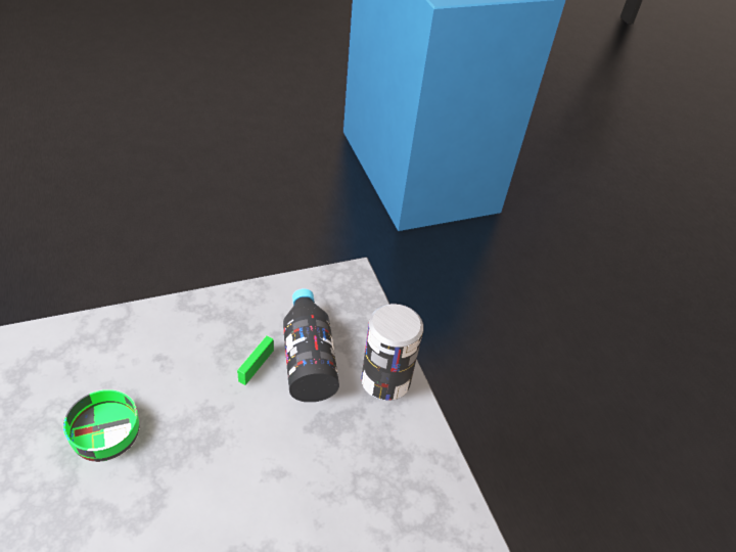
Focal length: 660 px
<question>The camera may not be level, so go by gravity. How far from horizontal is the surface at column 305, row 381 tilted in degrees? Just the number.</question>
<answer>89</answer>
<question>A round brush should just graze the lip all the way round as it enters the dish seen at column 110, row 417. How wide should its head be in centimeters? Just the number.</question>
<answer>8</answer>
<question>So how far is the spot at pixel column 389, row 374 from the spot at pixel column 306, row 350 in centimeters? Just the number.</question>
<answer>11</answer>
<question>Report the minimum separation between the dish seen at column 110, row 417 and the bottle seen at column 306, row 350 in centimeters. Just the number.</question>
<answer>18</answer>
